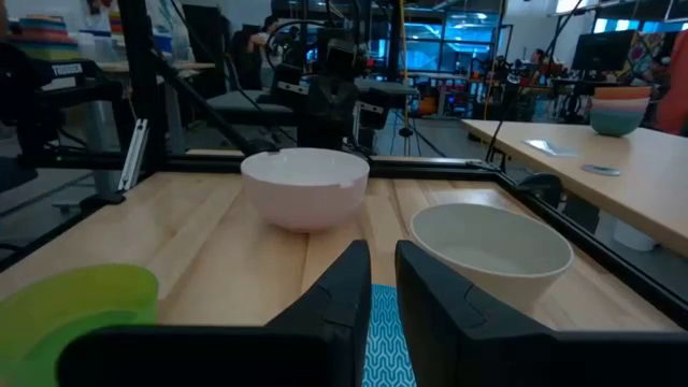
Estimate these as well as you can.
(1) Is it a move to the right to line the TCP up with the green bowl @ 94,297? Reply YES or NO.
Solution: NO
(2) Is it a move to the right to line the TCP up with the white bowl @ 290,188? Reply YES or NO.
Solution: NO
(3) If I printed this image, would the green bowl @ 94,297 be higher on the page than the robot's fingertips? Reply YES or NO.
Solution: NO
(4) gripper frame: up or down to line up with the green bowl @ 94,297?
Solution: down
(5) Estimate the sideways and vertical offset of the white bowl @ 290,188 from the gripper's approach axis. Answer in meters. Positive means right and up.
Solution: (-0.079, -0.087)
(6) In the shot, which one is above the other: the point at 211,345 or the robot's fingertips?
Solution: the robot's fingertips
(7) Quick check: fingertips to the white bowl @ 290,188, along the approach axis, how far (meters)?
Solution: 0.309
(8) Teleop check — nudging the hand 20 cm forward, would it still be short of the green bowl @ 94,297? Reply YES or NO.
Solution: NO
